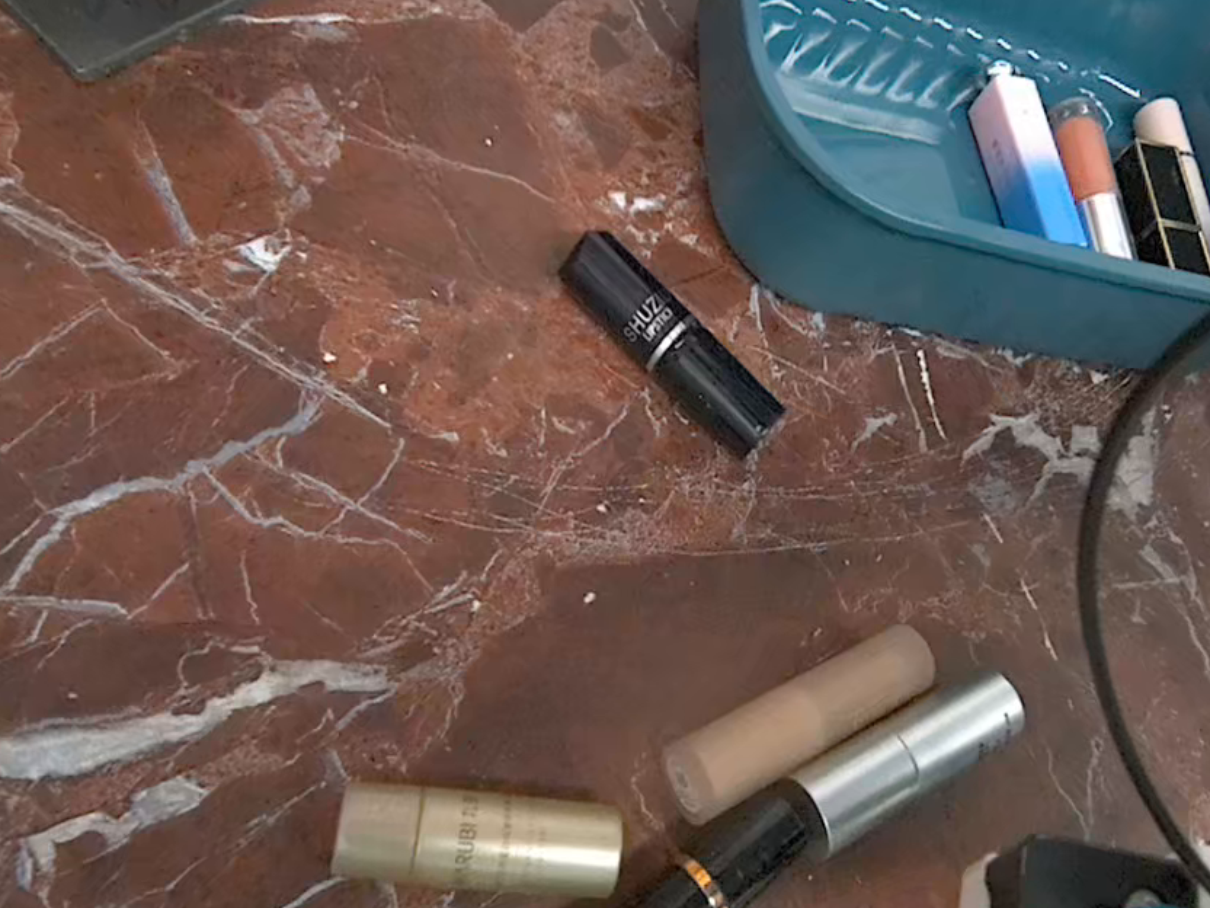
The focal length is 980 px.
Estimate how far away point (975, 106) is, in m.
0.379
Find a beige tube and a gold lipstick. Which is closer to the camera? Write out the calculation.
Beige tube: pixel (799, 731), depth ≈ 26.0 cm
Gold lipstick: pixel (477, 856), depth ≈ 22.0 cm
Comparison: 22.0 < 26.0
Answer: gold lipstick
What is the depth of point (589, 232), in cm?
28.6
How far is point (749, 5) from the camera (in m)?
0.268
